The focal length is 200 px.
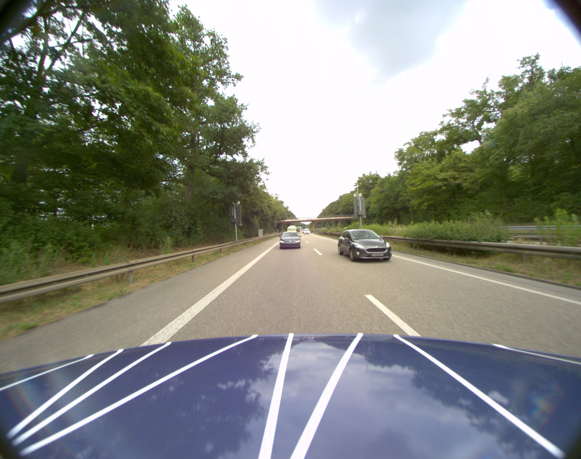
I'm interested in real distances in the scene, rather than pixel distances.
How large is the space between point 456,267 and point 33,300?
11787 mm

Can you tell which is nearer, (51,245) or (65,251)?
(51,245)

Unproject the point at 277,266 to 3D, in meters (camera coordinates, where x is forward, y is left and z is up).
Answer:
(9.55, 0.67, -1.60)

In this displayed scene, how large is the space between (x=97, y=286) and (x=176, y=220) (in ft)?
35.0

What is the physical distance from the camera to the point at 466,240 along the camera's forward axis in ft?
25.7

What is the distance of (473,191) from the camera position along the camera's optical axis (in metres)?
29.1

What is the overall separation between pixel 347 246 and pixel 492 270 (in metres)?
5.46

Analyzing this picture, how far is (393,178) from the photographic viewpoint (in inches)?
1637

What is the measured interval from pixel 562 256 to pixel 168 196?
71.7ft

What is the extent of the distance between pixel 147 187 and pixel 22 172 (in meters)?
4.17

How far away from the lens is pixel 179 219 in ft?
50.5

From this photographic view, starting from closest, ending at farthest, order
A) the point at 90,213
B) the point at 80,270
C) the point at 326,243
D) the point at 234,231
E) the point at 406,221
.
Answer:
the point at 80,270 < the point at 90,213 < the point at 326,243 < the point at 234,231 < the point at 406,221

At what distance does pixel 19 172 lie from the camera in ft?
27.2

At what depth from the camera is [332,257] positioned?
38.4 ft

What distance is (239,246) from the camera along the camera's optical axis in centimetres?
2148

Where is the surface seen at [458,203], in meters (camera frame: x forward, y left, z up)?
(31.22, -25.60, 4.25)

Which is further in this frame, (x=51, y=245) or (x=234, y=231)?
(x=234, y=231)

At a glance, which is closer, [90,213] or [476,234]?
[476,234]

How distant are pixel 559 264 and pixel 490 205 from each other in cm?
3026

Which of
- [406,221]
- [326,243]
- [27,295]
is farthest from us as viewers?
[406,221]

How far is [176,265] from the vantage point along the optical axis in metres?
10.0

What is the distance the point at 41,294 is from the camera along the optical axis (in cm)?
410

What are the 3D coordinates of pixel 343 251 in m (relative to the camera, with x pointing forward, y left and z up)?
(10.78, -2.74, -1.06)
